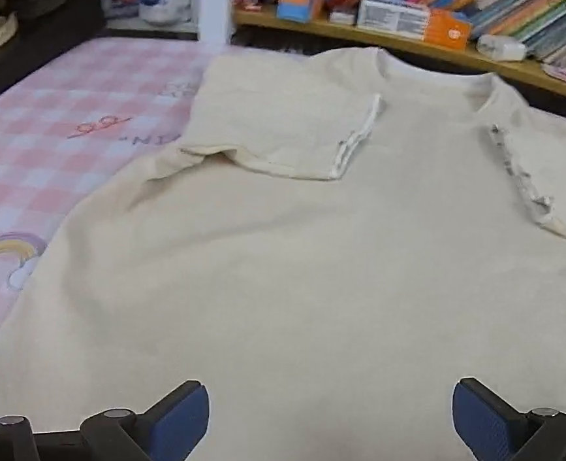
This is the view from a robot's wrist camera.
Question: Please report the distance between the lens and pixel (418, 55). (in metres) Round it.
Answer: 0.60 metres from the camera.

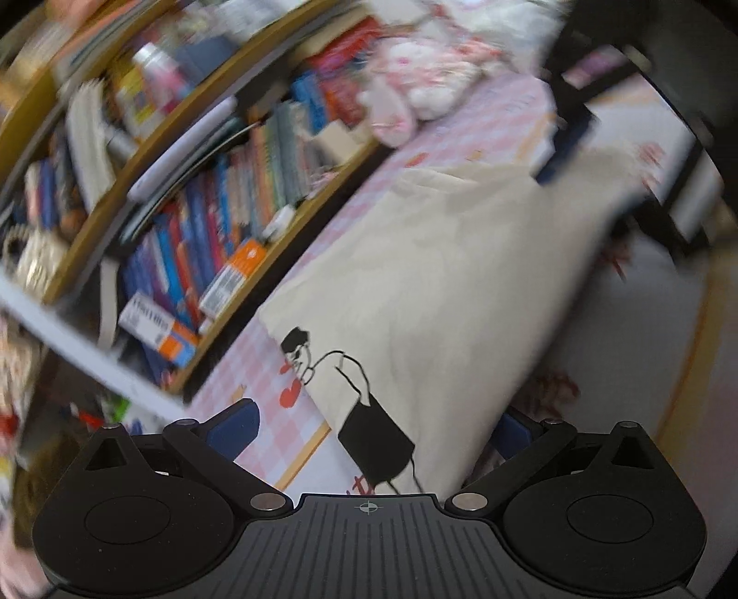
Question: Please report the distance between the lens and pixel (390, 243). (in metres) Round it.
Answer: 0.29 metres from the camera.

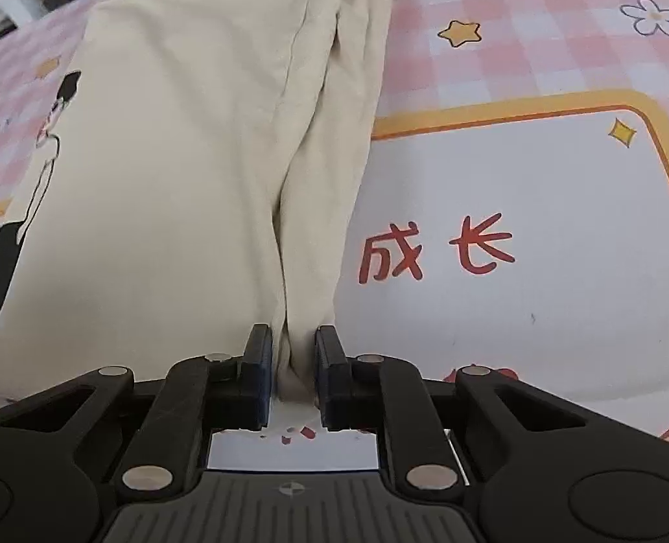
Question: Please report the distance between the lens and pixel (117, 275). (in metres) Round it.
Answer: 0.19 metres from the camera.

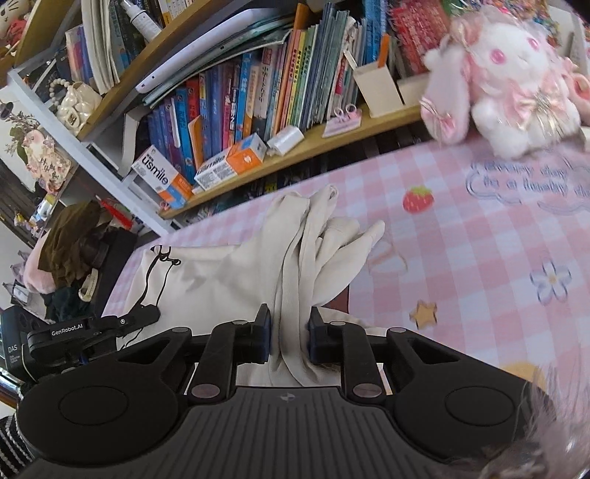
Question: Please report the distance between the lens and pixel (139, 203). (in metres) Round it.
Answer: 0.57 metres from the camera.

